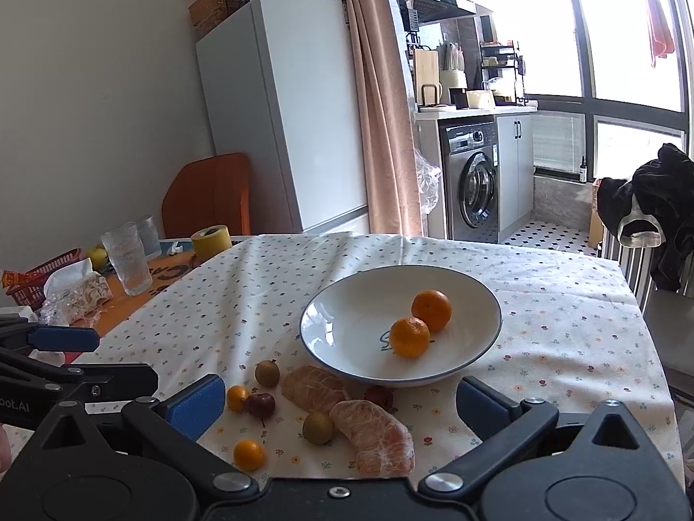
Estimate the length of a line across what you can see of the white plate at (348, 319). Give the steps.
Actual size ≈ 20.1 cm
Edge pixels: (300, 334), (501, 317)
Size in pixels = √((501 − 300)² + (334 − 317)²) = 202 px
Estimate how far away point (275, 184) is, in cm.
121.1
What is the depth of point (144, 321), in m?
0.503
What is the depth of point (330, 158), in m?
1.231
